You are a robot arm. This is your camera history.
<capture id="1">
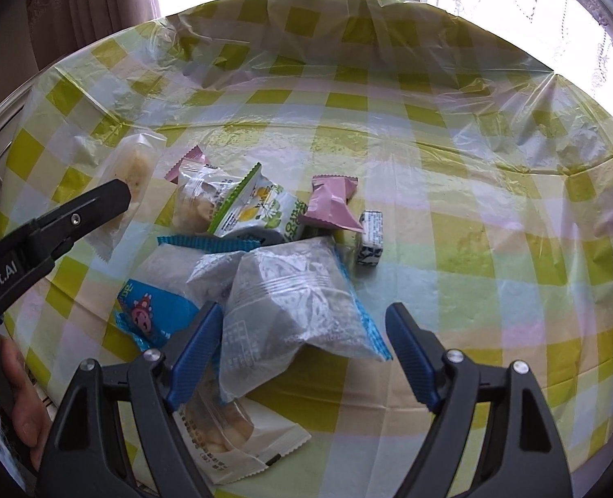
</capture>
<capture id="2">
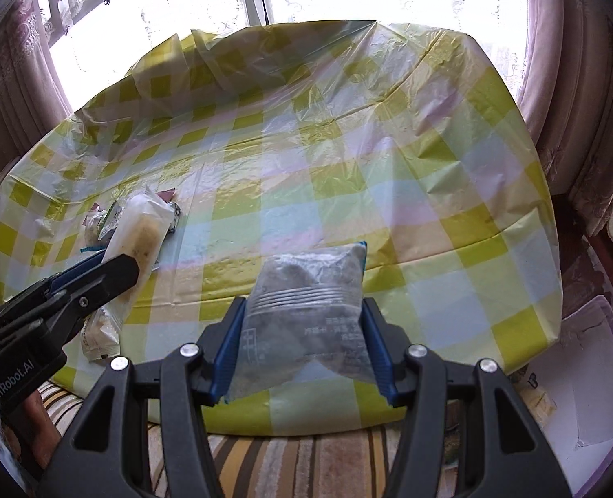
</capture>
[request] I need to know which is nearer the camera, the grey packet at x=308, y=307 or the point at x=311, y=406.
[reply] The grey packet at x=308, y=307, by the look of it.
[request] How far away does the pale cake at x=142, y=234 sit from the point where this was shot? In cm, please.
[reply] That's 11.4 cm.
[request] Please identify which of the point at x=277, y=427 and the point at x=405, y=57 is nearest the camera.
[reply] I'd say the point at x=277, y=427.
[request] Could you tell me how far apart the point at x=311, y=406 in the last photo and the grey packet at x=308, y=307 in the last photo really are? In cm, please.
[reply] ~9.2 cm
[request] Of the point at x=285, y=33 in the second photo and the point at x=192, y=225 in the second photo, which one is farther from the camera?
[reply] That would be the point at x=285, y=33 in the second photo.
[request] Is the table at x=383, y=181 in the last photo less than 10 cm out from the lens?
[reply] No.
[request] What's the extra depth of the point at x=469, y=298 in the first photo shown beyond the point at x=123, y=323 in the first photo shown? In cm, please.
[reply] Around 3.6 cm deeper.
